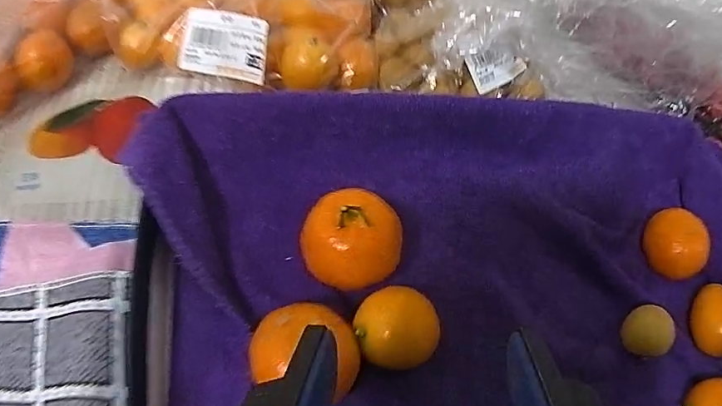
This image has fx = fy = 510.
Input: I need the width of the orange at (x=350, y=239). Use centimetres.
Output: 4.3 cm.
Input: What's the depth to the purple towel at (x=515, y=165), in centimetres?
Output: 28.3 cm.
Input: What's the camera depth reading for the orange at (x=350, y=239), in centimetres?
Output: 20.0 cm.
